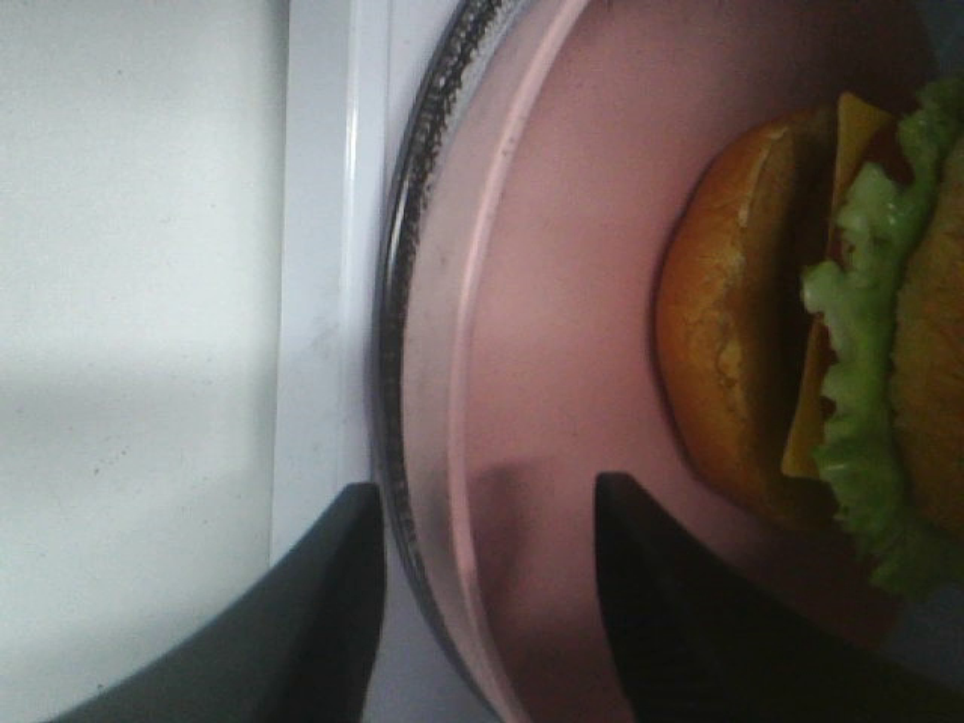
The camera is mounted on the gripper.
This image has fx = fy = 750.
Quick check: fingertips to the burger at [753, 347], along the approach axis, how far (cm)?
Approx. 4.6 cm.
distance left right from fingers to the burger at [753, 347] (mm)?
Roughly 58 mm right for the burger at [753, 347].
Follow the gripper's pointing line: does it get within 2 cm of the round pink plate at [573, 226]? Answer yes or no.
no
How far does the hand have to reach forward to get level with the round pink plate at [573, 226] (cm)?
Still 5.4 cm.
